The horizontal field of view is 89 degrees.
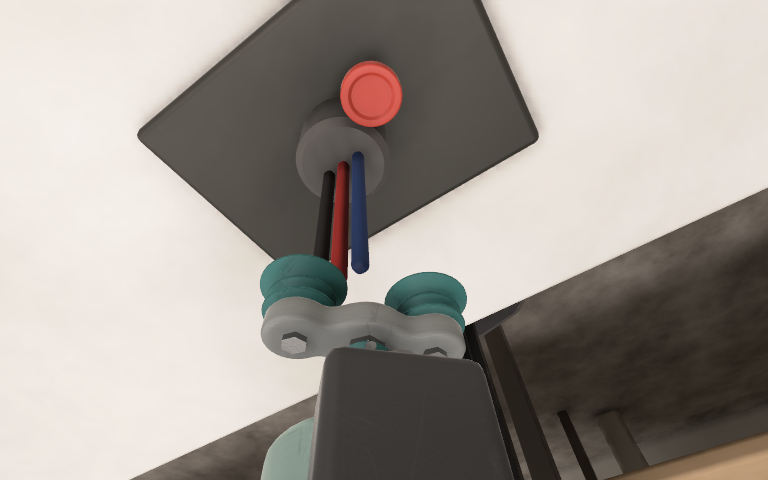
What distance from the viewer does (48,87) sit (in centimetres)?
30.4

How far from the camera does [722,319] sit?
178.2 centimetres

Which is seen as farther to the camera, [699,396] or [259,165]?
[699,396]

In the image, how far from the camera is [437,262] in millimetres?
437

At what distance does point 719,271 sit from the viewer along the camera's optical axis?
1.59m

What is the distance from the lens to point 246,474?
2404 mm

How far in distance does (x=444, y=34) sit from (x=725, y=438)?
3.06 metres

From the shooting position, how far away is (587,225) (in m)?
0.42

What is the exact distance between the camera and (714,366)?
2010 mm

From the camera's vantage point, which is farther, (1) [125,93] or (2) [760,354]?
(2) [760,354]

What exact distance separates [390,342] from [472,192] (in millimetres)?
279

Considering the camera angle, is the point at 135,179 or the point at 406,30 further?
the point at 135,179

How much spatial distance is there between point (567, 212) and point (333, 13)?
0.29m

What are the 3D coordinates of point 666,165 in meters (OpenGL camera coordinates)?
(0.274, 0.072, -0.381)

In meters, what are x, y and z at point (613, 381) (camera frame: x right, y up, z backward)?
(1.189, -0.733, -2.035)

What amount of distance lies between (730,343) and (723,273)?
1.807 feet

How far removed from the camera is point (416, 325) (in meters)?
0.13

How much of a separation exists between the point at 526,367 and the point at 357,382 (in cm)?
205.9

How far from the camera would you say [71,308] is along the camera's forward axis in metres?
0.44

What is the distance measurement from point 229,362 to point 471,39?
1.543 ft

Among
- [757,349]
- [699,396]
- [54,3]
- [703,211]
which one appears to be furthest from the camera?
[699,396]

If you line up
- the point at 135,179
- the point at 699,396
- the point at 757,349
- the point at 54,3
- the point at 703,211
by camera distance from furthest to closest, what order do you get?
the point at 699,396
the point at 757,349
the point at 703,211
the point at 135,179
the point at 54,3

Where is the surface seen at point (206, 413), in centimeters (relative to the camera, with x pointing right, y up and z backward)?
(-26.6, -26.0, -58.8)
